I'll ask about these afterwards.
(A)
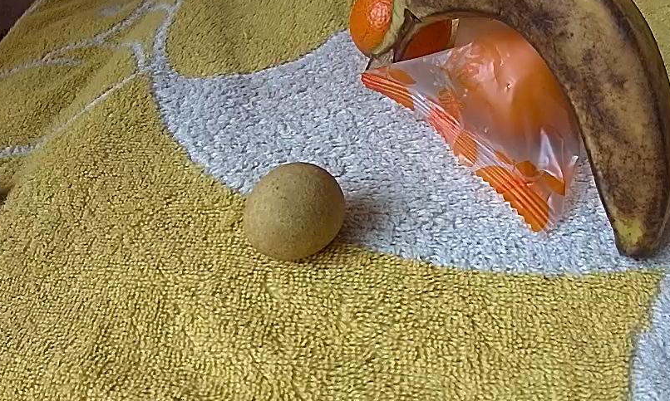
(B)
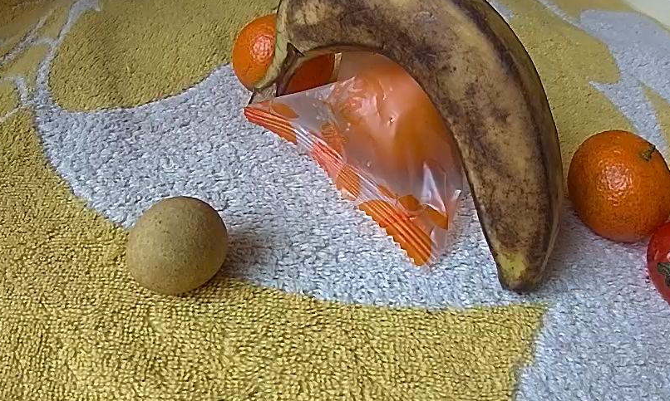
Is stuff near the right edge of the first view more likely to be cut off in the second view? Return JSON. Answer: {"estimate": "no"}
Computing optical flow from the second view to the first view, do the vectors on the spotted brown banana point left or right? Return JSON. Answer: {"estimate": "right"}
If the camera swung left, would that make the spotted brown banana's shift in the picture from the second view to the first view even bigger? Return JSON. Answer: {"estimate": "yes"}
